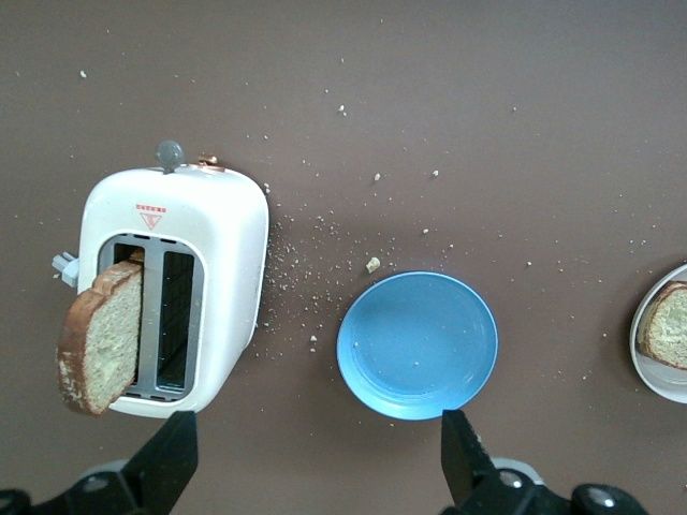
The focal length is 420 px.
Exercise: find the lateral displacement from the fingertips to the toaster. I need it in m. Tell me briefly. My estimate is 0.110 m to the left.
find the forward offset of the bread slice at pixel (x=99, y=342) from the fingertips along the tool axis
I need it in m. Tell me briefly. Roughly 0.137 m ahead of the tips.
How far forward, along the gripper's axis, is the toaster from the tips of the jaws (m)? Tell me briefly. Approx. 0.175 m.
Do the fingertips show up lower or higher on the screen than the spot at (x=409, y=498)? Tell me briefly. The fingertips are higher in the picture.
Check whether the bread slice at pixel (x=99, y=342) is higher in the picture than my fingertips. Yes.
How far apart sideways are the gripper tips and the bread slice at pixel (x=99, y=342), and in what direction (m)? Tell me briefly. 0.171 m to the left or so.
